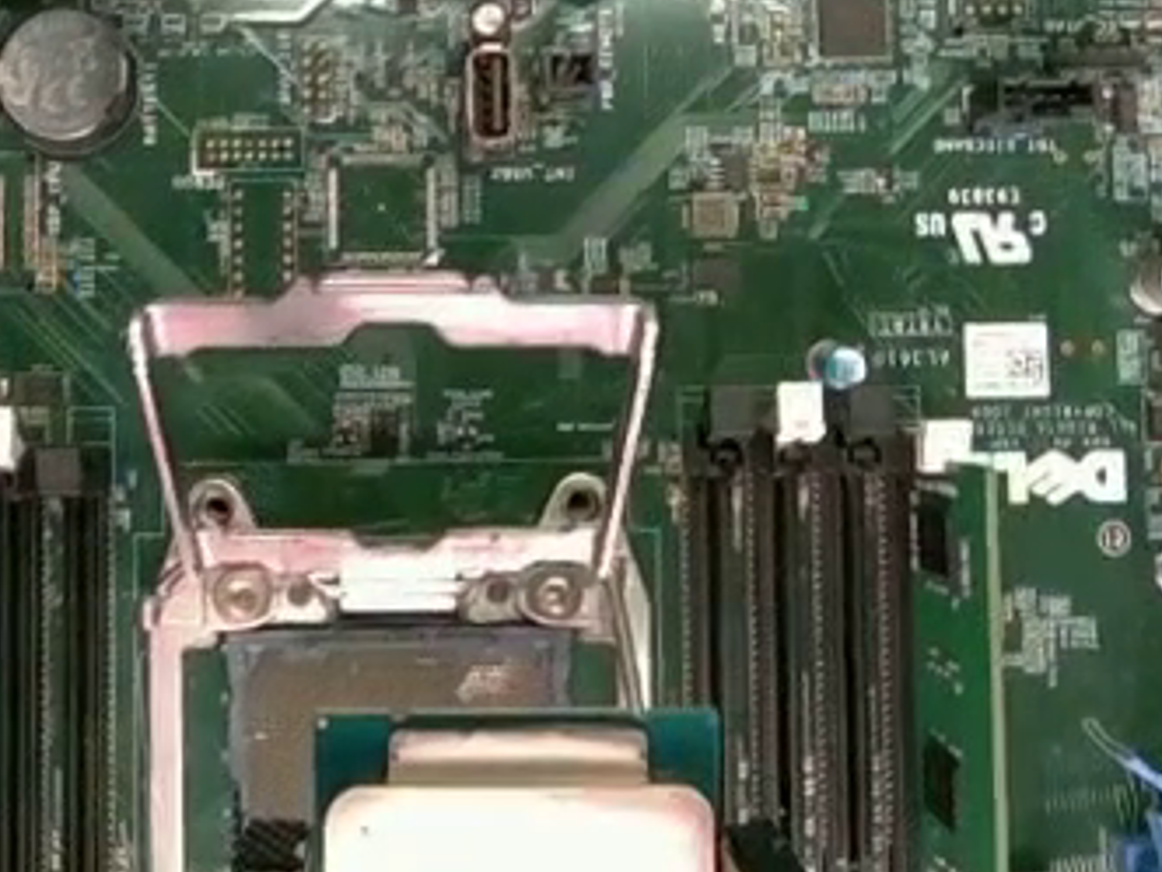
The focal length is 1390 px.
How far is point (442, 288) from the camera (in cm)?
15.5
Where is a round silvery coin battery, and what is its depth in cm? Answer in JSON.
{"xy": [61, 75], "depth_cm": 20.9}
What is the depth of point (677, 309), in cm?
21.3
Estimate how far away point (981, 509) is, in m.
0.181
